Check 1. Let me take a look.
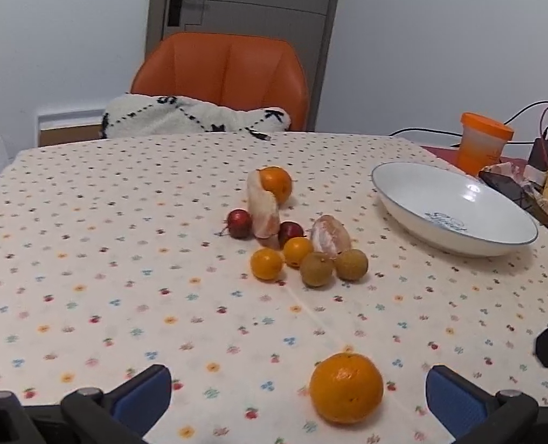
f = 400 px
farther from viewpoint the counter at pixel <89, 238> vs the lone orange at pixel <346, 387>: the counter
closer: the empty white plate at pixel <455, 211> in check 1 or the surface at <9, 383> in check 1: the surface at <9, 383> in check 1
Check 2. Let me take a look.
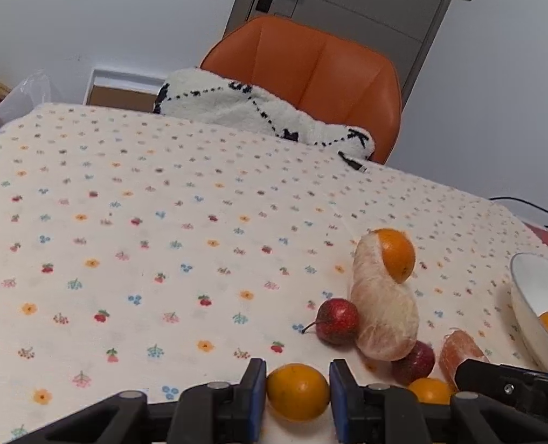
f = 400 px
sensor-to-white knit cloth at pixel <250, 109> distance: 82.1 centimetres
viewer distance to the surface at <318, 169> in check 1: 55.5 centimetres
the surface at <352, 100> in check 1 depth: 178.9 centimetres
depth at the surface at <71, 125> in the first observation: 154.8 centimetres
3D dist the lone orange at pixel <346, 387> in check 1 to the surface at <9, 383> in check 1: 19.9 centimetres
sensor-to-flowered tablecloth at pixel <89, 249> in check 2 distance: 21.8 centimetres
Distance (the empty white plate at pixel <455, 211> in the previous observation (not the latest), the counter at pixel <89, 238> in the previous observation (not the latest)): 42.2 centimetres
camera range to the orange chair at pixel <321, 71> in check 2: 93.4 centimetres
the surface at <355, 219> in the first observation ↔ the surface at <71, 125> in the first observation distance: 153.7 centimetres
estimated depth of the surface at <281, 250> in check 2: 27.9 centimetres
